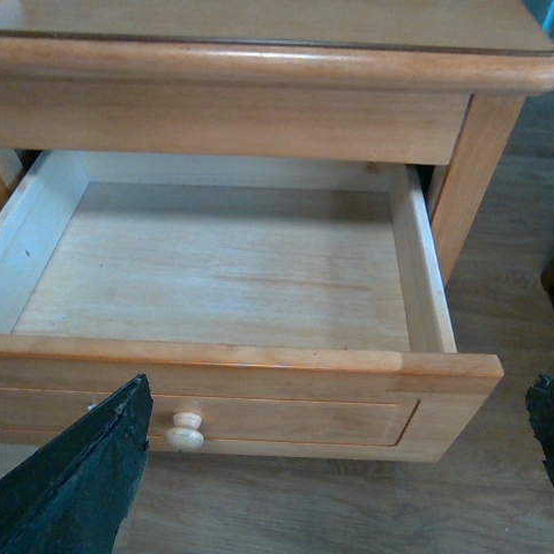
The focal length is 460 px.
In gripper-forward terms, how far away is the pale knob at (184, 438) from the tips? 11.9 centimeters
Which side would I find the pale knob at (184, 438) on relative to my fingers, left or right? Left
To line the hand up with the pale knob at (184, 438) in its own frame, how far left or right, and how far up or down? Left by 7.6 centimeters; down by 15.3 centimeters
